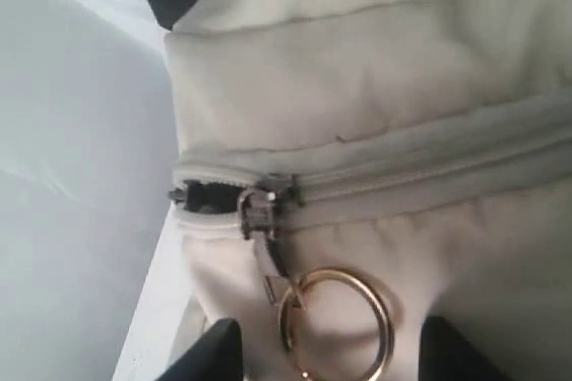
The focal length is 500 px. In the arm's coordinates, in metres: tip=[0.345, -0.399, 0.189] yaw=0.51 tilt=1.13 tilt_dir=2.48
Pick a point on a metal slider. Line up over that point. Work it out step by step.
Metal slider: pixel (255, 207)
Spot straight below the gripper: (339, 358)
Gap right in the image ≈ 0.000 m
Gap up in the image ≈ 0.027 m
Image right, in the arm's axes = (cos(yaw), sin(yaw)) = (cos(0.51), sin(0.51)) = (0.873, 0.488)
Image up, in the arm's axes = (-sin(yaw), cos(yaw)) = (-0.488, 0.873)
Move = gap right × image right + gap up × image up = 0.000 × (0.873, 0.488) + 0.027 × (-0.488, 0.873) = (-0.013, 0.024) m
Target = tip + move = (0.345, -0.399) + (-0.013, 0.024) = (0.332, -0.375) m
Length of the move = √((-0.013)² + 0.024²) = 0.027 m
Lined up before moving (within 0.02 m)? 0.027 ≥ 0.02, so no
